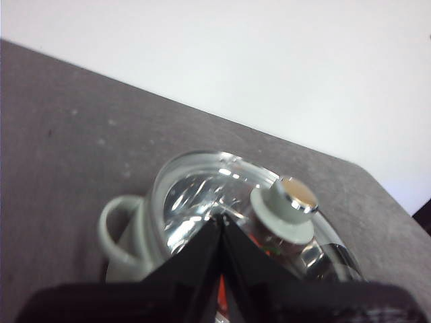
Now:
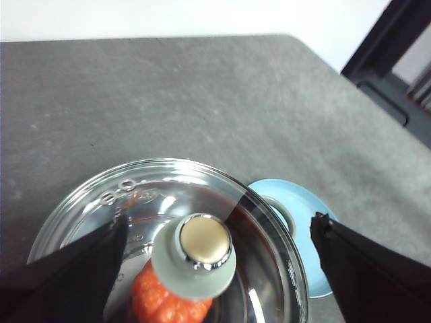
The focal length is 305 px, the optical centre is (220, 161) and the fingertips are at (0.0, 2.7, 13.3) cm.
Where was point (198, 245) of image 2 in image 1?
[296, 194]
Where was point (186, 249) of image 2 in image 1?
[286, 191]
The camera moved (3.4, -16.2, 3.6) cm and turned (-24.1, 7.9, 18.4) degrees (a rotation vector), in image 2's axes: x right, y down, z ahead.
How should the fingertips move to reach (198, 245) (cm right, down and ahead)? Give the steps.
Match in image 1: (296, 194)
Lens distortion: small
With the camera's turn undone = (296, 194) rotated by (24.1, -7.9, -18.4) degrees = (241, 45)
Shift in y = 45 − 245 = -200 px
Pixels from centre = 45 − 161 = -116 px
Depth = (focal length × move down − pixels from centre × move ahead) / shift = (305 × (-16.2) − (-116) × 3.6) / (-200) = (-4941 − (-417.6)) / (-200) = -4523.4 / (-200) = 22.6 cm
Right of the camera = (x − centre x) × depth / focal length = (198 − 220) × 22.6 / 305 = -1.6 cm
Down from the camera = (y − centre y) × depth / focal length = (245 − 161) × 22.6 / 305 = 6.2 cm
From the fingertips = (right, down, depth) − fingertips = (-1.6, 6.2, 22.6) − (0.0, 2.7, 13.3) = (-1.6, 3.5, 9.3) cm
Between the fingers? no
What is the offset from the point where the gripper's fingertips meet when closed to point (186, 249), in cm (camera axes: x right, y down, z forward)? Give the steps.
Match in image 1: (286, 191)
Lens distortion: small
With the camera's turn undone = (286, 191) rotated by (24.1, -7.9, -18.4) degrees = (231, 45)
Shift in y = 45 − 249 = -204 px
Pixels from centre = 45 − 161 = -116 px
Depth = (focal length × move down − pixels from centre × move ahead) / shift = (305 × (-16.2) − (-116) × 3.6) / (-204) = (-4941 − (-417.6)) / (-204) = -4523.4 / (-204) = 22.2 cm
Right of the camera = (x − centre x) × depth / focal length = (186 − 220) × 22.2 / 305 = -2.5 cm
Down from the camera = (y − centre y) × depth / focal length = (249 − 161) × 22.2 / 305 = 6.4 cm
From the fingertips = (right, down, depth) − fingertips = (-2.5, 6.4, 22.2) − (0.0, 2.7, 13.3) = (-2.5, 3.7, 8.9) cm
Between the fingers? no
